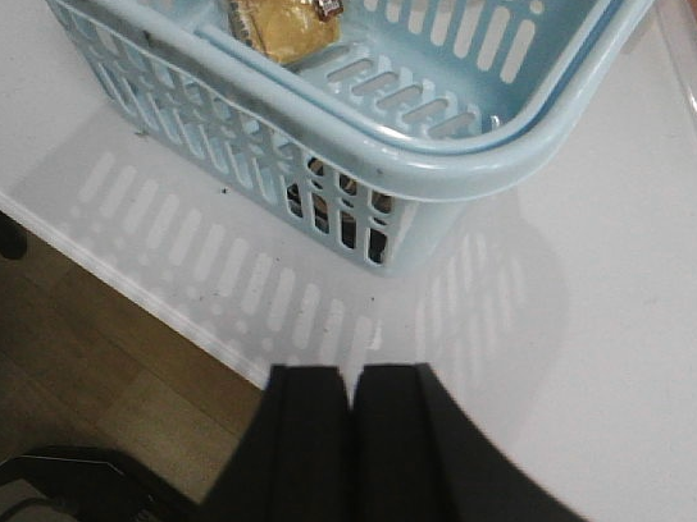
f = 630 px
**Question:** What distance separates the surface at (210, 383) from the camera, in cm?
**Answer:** ~116.8 cm.

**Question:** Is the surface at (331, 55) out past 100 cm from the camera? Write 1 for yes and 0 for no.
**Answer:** 0

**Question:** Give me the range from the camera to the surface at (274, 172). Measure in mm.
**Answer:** ~350 mm.

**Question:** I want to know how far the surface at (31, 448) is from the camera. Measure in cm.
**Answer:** ~110.5 cm.

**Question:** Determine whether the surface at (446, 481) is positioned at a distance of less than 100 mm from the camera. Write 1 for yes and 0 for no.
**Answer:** 1

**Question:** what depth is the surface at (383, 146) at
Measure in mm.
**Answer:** ~226 mm.

